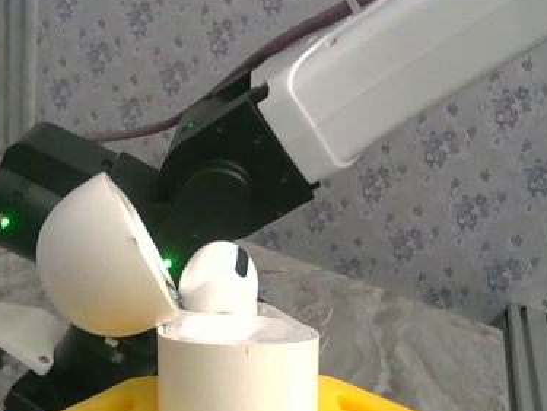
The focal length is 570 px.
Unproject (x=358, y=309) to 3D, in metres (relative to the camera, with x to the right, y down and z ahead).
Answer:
(0.092, 0.114, 0.639)

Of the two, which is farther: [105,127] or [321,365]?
[105,127]

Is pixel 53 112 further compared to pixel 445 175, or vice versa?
pixel 53 112

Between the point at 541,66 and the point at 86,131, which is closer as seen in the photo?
the point at 541,66

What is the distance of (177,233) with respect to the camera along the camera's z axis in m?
0.273

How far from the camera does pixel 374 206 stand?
732 mm

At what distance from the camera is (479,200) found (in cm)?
69.2

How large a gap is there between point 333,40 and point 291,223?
0.522m

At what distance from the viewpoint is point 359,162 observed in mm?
719

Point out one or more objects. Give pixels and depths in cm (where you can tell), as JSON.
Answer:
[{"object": "green light", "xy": [2, 222], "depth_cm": 27.8}, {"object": "lid", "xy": [98, 260]}, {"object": "white charging case", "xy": [239, 410], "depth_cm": 6.6}]

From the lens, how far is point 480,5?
24.6 cm

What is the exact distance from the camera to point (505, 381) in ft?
1.898

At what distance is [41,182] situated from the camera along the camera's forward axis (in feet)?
0.917

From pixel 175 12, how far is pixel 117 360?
534 millimetres

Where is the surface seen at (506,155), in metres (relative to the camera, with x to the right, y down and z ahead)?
(0.262, -0.057, 0.667)

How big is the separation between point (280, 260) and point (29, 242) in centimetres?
44.1

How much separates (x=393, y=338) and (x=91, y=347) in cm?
37.5

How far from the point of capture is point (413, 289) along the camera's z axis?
75.4cm
